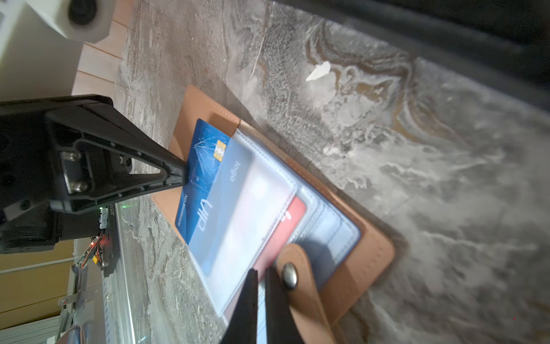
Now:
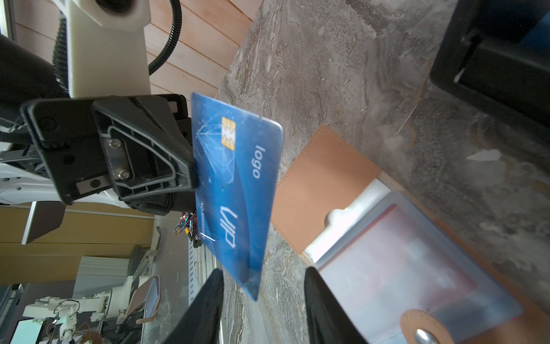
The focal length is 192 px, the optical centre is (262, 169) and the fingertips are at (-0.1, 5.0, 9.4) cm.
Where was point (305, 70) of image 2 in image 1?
[178, 34]
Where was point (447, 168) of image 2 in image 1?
[292, 97]
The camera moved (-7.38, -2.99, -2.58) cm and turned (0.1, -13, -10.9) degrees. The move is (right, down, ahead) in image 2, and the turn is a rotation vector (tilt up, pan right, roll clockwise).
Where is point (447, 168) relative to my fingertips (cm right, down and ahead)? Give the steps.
Same point in image 1: (292, 97)
Lens distortion: small
Corrected for the turn = (292, 97) rotated by (-0.1, 13, 10.9) degrees = (353, 104)
Parallax in x = 353 − 447 = -94 px
Pixels from centre = 353 − 262 = 91 px
Depth = (focal length × move right − pixels from centre × move ahead) ÷ parallax = (192 × (-7.38) − 91 × (-2.58)) ÷ (-94) = (-1416.96 − (-234.78)) ÷ (-94) = -1182.18 ÷ (-94) = 12.6 cm
Right of the camera = (x − centre x) × depth ÷ focal length = (447 − 262) × 12.6 ÷ 192 = 12.1 cm
Down from the camera = (y − centre y) × depth ÷ focal length = (168 − 169) × 12.6 ÷ 192 = -0.1 cm
From the fingertips = (right, down, depth) − fingertips = (12.1, -0.1, 12.6) − (-0.1, 5.0, 9.4) = (12.2, -5.1, 3.2) cm
Would the fingertips close on that exact spot? no
